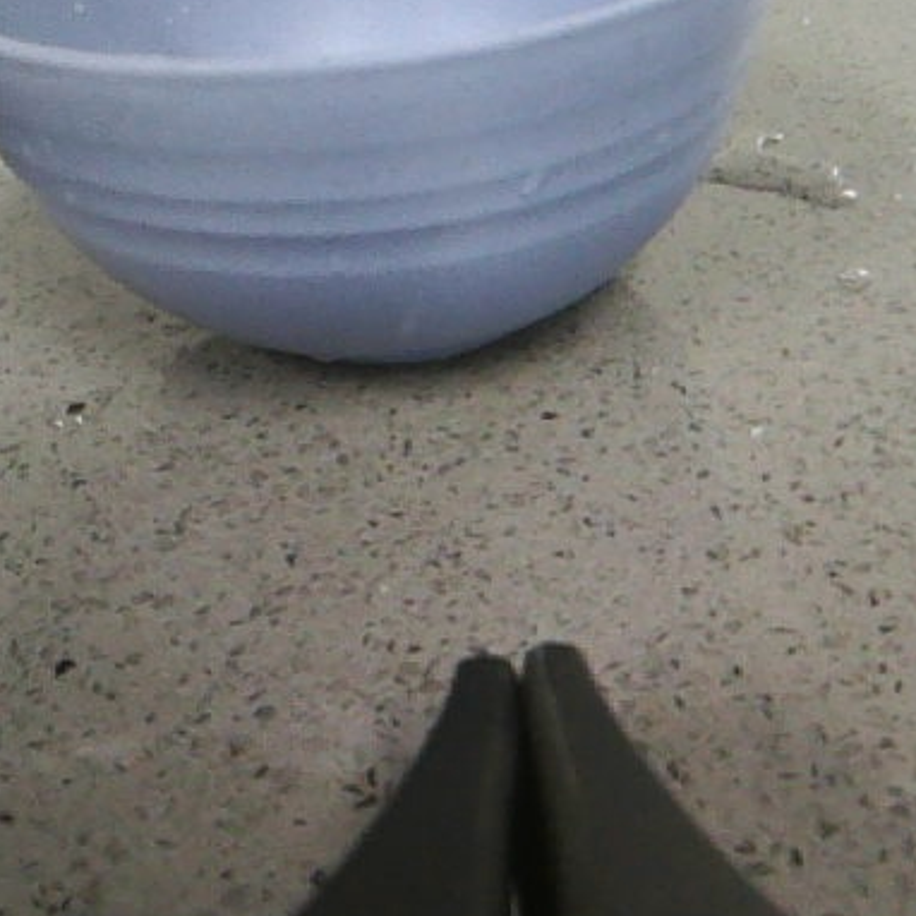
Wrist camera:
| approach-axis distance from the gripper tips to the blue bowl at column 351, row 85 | 5.9cm |
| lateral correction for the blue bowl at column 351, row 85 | Left |
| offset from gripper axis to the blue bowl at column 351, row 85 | Left: 2.3cm and up: 5.8cm |
